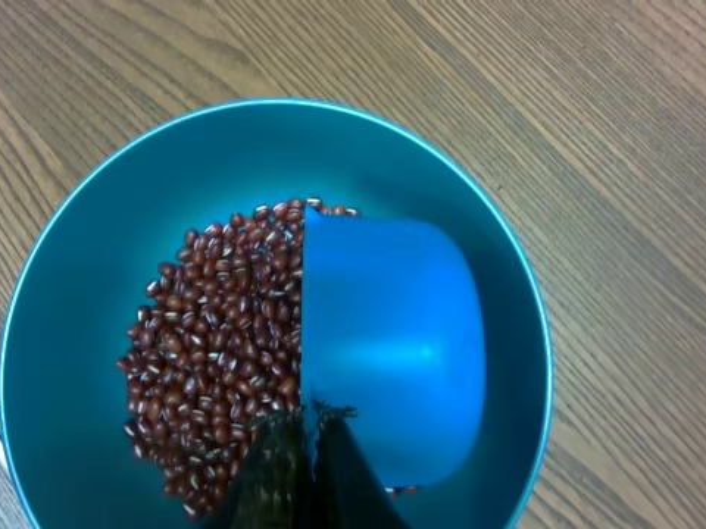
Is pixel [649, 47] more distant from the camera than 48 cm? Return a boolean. false
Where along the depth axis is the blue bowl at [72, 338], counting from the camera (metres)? approx. 0.164 m
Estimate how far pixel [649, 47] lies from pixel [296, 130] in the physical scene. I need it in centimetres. approx. 22.8 cm
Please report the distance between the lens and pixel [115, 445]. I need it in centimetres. approx. 17.2 cm
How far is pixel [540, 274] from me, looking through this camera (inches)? approx. 10.0 in
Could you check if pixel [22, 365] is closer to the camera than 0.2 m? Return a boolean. true
